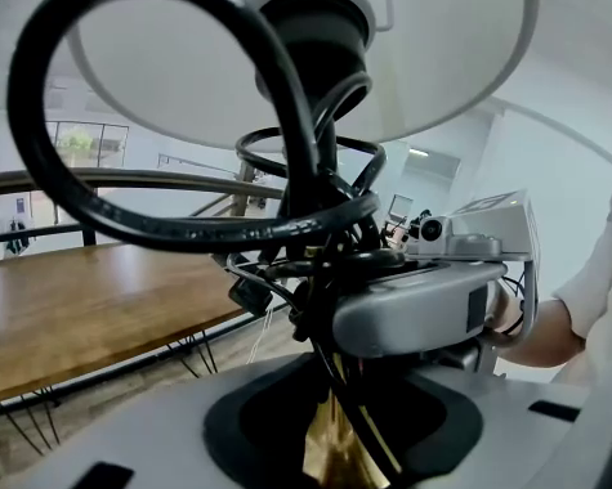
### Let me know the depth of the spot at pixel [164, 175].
The depth is 848 mm.

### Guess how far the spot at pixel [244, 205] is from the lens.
It's roughly 2953 mm from the lens.

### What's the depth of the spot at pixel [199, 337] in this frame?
About 1252 mm.

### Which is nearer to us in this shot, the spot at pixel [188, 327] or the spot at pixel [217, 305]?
It looks like the spot at pixel [188, 327] is nearer.

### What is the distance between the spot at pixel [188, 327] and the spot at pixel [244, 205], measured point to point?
2695 mm

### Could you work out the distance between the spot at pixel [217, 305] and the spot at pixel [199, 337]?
Close to 962 mm.

